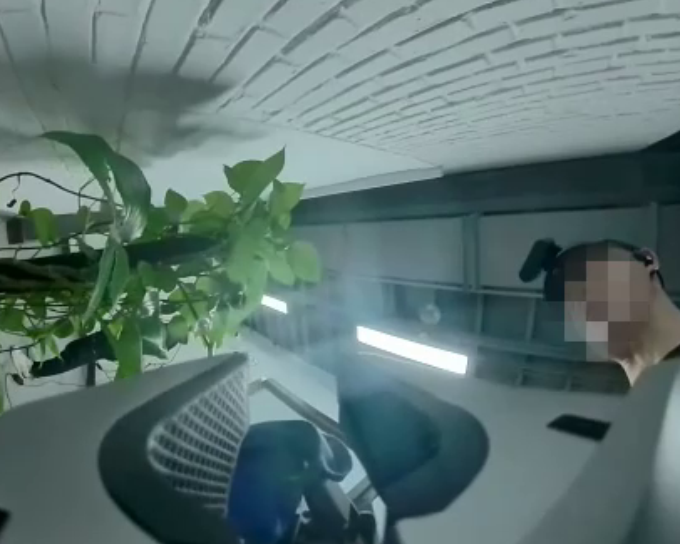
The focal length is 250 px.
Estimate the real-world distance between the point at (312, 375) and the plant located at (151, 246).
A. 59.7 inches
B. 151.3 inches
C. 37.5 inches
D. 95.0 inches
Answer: B
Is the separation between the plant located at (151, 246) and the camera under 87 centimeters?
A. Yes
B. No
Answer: A
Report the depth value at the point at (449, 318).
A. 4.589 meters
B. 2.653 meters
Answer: B
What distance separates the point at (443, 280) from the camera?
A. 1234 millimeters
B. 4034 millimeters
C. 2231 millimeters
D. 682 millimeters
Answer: C
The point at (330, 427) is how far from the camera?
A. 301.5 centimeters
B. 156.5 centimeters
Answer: A
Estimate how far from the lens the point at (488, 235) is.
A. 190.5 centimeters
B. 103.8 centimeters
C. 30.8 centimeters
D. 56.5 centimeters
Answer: A
